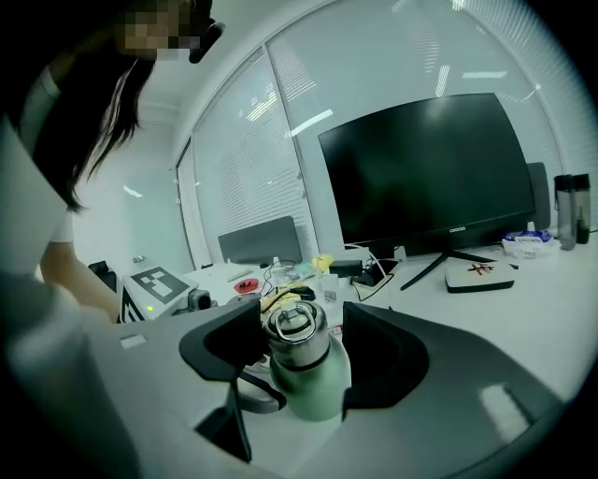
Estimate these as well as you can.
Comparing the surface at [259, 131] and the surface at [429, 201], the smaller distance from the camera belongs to the surface at [429, 201].
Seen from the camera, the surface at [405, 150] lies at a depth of 27.2 cm.
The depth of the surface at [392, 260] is 42.6 cm.
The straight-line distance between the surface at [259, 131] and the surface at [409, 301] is 99.0 cm.
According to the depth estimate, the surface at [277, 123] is 62.3 cm from the camera.
